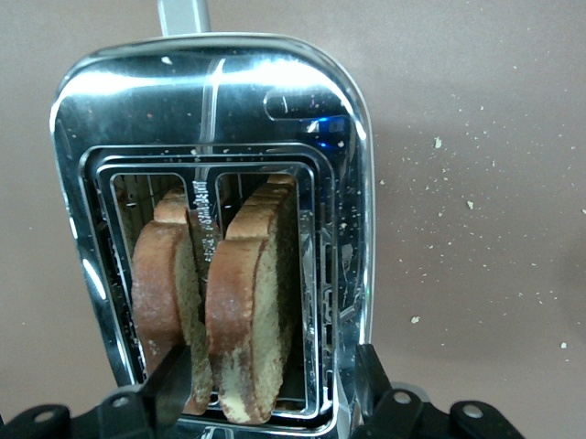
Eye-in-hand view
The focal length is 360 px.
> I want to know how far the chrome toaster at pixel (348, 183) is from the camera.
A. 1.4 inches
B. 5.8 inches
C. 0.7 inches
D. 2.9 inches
B. 5.8 inches
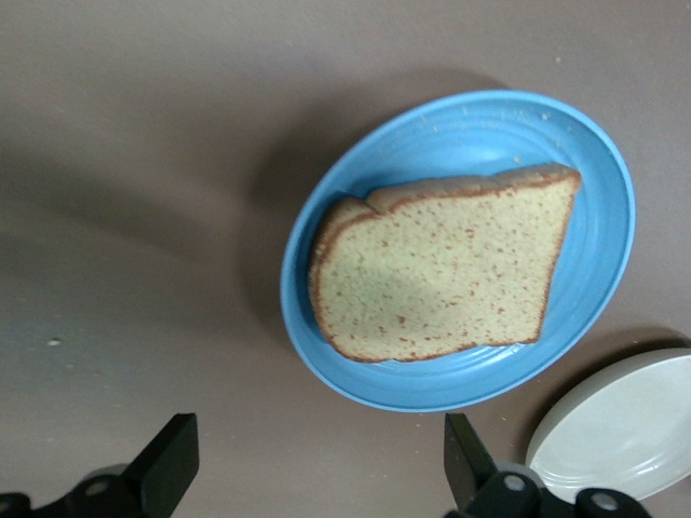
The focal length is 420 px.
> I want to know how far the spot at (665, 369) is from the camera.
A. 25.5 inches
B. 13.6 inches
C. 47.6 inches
B. 13.6 inches
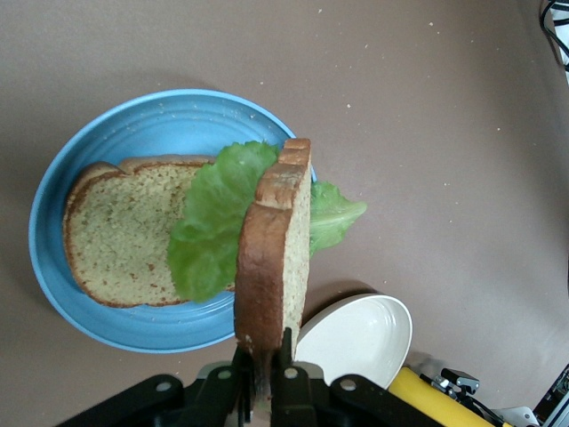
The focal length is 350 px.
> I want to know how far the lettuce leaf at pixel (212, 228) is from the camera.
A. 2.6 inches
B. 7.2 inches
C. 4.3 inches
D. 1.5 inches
B. 7.2 inches
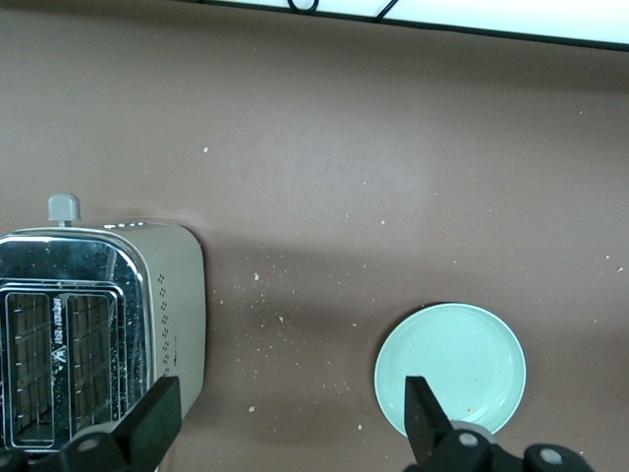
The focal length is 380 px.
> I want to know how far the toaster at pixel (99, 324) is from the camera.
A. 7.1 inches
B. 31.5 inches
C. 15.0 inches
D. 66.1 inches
C. 15.0 inches
